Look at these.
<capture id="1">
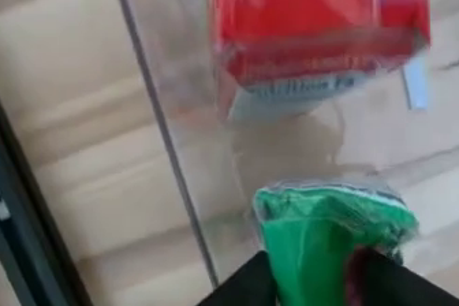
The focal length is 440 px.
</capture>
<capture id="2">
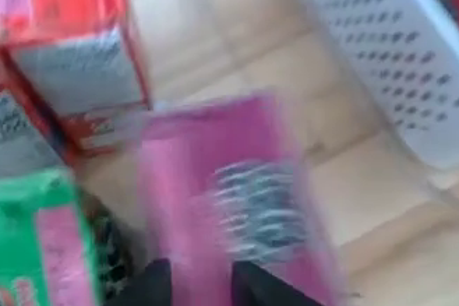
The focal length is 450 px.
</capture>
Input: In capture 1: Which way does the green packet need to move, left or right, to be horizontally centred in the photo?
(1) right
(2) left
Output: 2
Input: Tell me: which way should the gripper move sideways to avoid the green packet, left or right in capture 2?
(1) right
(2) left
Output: 1
